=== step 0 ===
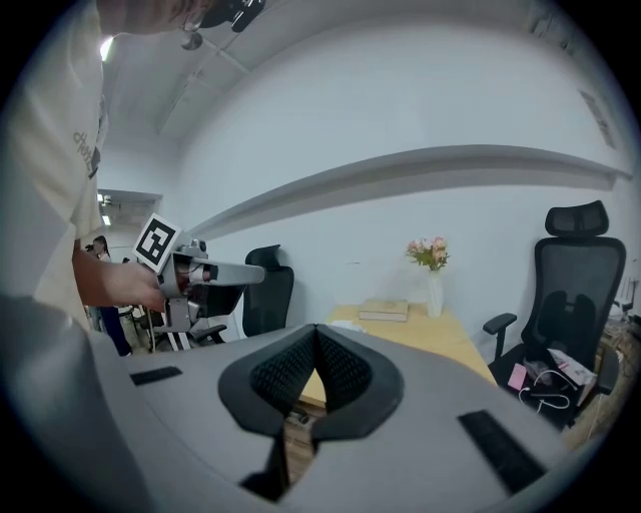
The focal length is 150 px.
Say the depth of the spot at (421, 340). 436 millimeters from the camera.
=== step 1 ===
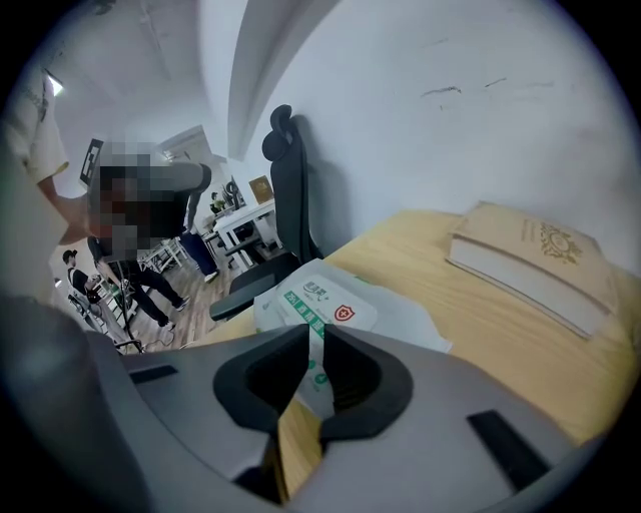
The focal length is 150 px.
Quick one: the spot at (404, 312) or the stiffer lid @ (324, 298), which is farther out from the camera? The more distant is the stiffer lid @ (324, 298).
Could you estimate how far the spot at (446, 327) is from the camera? Roughly 116 millimeters from the viewpoint.
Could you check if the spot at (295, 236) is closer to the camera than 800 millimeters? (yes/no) Yes.
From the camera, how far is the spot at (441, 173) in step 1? It's about 246 millimeters away.
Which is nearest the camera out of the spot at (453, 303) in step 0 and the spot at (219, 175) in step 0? I'd say the spot at (453, 303) in step 0.
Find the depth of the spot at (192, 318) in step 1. I'd estimate 1440 millimeters.
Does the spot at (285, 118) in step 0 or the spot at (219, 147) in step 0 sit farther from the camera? The spot at (219, 147) in step 0 is the more distant one.
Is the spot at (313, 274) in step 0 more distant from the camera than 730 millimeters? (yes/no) Yes.
